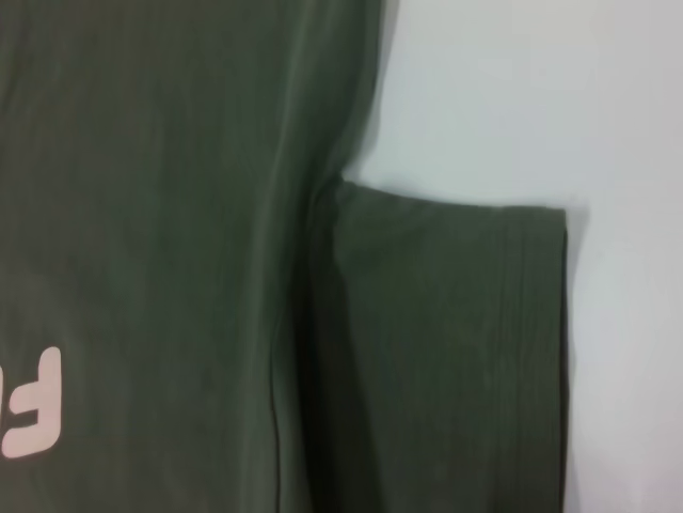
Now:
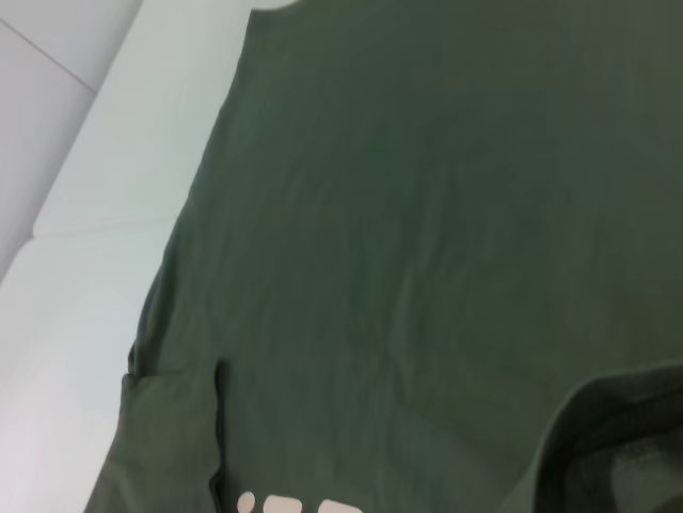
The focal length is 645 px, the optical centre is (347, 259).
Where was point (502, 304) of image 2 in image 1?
[66, 127]
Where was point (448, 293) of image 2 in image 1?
[21, 129]
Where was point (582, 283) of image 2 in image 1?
[131, 92]
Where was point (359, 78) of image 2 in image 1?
out of view
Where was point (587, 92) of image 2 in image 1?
out of view
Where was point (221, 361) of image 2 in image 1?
out of view
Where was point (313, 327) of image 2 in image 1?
out of view
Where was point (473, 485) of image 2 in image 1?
[41, 301]
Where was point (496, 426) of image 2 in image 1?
[61, 242]
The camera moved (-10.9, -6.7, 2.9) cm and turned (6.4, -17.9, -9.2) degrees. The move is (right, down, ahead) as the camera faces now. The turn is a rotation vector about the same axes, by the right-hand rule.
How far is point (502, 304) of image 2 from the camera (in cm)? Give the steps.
In image 1: (66, 127)
Lens distortion: small
With the camera's turn undone = (66, 127) rotated by (-6.4, 17.9, 9.2) degrees = (302, 184)
Shift in x = 302 - 502 = -200 px
Pixels from centre = 302 - 347 = -45 px
Depth = (focal length * move right - pixels from centre * move ahead) / shift = (645 * (-10.9) - (-45) * 2.9) / (-200) = (-7030.5 - (-130.5)) / (-200) = -6900 / (-200) = 34.5 cm
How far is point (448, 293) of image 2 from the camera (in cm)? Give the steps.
In image 1: (21, 129)
Lens distortion: small
With the camera's turn undone = (21, 129) rotated by (-6.4, 17.9, 9.2) degrees = (265, 182)
Shift in x = 265 - 448 = -183 px
Pixels from centre = 265 - 347 = -82 px
Depth = (focal length * move right - pixels from centre * move ahead) / shift = (645 * (-10.9) - (-82) * 2.9) / (-183) = (-7030.5 - (-237.8)) / (-183) = -6792.7 / (-183) = 37.1 cm
